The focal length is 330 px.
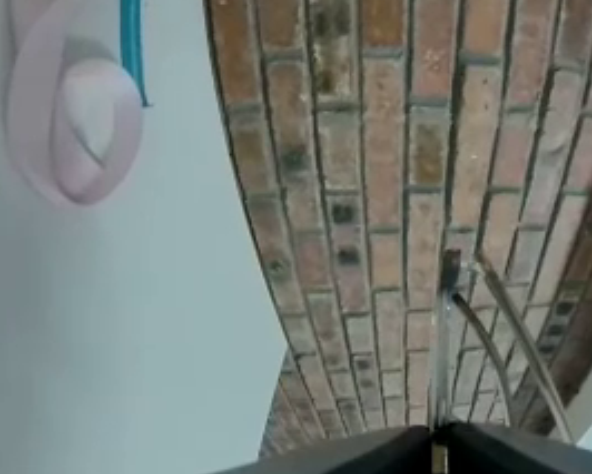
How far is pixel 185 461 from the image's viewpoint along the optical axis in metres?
0.360

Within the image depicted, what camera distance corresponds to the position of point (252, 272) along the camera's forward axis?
21.93 inches

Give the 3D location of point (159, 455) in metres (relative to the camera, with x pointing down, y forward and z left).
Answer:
(0.212, 0.325, 0.156)

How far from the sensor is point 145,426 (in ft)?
1.038

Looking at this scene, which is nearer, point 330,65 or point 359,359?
point 330,65

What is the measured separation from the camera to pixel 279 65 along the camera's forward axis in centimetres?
41.3

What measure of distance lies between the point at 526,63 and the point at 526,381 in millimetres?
757

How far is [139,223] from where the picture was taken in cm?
33.5

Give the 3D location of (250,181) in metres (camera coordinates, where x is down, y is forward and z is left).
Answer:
(-0.078, 0.506, 0.065)

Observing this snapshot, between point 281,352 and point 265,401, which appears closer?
point 265,401

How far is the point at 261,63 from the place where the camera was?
417 mm

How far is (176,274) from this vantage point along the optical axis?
1.275ft

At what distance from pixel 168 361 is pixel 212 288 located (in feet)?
0.379

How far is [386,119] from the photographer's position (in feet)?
1.347

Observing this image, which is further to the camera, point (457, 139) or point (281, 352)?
point (281, 352)

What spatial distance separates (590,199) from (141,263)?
59.2cm

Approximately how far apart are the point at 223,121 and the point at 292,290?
293 millimetres

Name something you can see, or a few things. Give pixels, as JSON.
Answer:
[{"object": "glasses", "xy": [441, 357]}]
